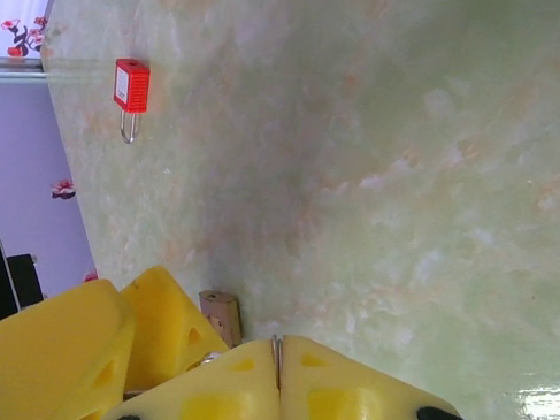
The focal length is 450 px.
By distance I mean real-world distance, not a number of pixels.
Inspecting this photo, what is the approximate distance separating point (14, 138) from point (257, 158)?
2.016 ft

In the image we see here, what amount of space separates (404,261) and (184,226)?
243 mm

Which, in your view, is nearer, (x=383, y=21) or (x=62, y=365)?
(x=62, y=365)

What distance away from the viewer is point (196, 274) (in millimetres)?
430

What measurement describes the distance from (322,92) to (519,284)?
14.8 cm

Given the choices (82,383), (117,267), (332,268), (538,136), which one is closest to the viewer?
(82,383)

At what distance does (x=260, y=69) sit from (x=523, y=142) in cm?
18.1

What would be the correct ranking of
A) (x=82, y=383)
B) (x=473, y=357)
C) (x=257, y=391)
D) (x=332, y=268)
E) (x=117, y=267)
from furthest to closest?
1. (x=117, y=267)
2. (x=332, y=268)
3. (x=473, y=357)
4. (x=82, y=383)
5. (x=257, y=391)

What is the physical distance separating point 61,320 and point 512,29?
0.196 metres

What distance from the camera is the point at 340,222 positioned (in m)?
0.278

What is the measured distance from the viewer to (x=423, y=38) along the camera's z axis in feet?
0.703

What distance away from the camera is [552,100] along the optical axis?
0.179 metres

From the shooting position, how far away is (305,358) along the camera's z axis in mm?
80

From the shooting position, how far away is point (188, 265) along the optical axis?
0.439 metres

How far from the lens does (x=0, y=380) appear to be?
0.090 meters

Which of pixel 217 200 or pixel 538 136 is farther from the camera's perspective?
pixel 217 200

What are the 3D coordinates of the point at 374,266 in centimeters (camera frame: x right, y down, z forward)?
(5.5, 3.2, 26.4)

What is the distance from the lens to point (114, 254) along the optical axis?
593 mm

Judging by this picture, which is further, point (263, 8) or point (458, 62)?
point (263, 8)

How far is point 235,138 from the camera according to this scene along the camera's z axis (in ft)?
1.133

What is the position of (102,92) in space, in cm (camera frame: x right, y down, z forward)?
(-21.7, -14.4, 53.5)

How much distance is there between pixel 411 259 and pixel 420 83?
3.63 inches

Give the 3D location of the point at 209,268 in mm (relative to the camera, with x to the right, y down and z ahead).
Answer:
(-64, 53, 407)
